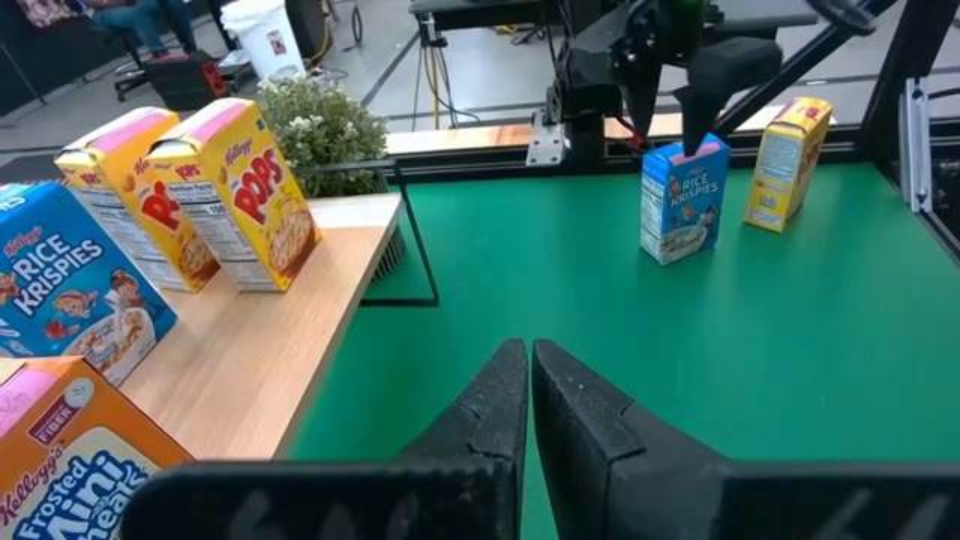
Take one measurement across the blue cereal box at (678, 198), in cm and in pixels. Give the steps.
Actual span ~ 8.3 cm
Edges: (642, 197), (722, 201)
Apparent span = sqrt((722 - 642)**2 + (201 - 197)**2) = 80 px
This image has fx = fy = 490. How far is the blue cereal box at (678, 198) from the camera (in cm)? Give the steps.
Depth = focal length * actual span / apparent span = 490 * 8.3 / 80 = 50.8 cm
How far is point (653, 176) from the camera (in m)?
0.478
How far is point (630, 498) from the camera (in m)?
0.050
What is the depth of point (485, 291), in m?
0.547
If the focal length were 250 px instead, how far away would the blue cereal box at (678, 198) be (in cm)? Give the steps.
Depth = focal length * actual span / apparent span = 250 * 8.3 / 80 = 25.9 cm
